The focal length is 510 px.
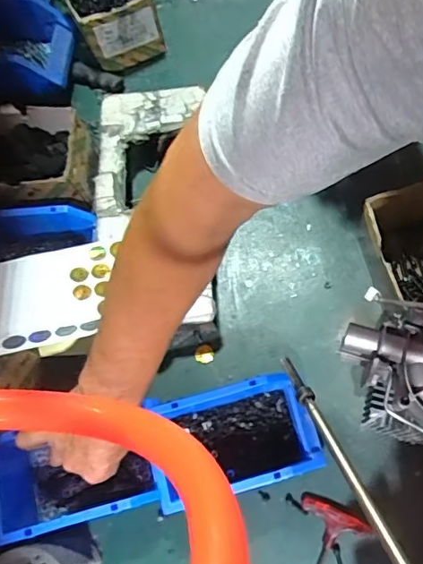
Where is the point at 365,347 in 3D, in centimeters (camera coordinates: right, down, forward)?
(13.1, 5.7, 41.5)

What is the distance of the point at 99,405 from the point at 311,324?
0.537 metres

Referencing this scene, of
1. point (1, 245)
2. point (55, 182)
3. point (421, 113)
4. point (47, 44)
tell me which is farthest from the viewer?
point (47, 44)

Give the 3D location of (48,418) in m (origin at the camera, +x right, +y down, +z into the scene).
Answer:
(-0.042, 0.037, 0.143)

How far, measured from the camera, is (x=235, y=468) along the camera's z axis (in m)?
0.577

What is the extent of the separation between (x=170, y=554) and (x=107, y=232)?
15.55 inches

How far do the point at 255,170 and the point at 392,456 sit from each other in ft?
1.379

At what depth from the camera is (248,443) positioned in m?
0.591

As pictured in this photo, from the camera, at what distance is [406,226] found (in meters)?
0.662

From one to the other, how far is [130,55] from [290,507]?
2.268 ft

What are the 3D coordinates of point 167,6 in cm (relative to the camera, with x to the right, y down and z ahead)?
(-6.2, -43.8, 88.1)

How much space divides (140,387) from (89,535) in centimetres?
23.6

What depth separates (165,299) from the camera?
1.396ft

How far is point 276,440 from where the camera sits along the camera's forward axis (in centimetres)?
59.1

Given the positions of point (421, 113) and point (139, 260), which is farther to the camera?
point (139, 260)

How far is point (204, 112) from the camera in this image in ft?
1.101

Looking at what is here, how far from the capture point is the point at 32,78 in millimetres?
822

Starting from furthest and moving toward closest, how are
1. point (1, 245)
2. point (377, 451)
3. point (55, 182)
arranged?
1. point (1, 245)
2. point (55, 182)
3. point (377, 451)

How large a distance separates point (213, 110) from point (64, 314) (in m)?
0.369

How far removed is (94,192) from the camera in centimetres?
71.8

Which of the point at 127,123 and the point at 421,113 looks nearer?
the point at 421,113

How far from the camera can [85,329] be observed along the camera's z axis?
616mm

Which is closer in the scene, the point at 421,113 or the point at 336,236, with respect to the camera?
the point at 421,113
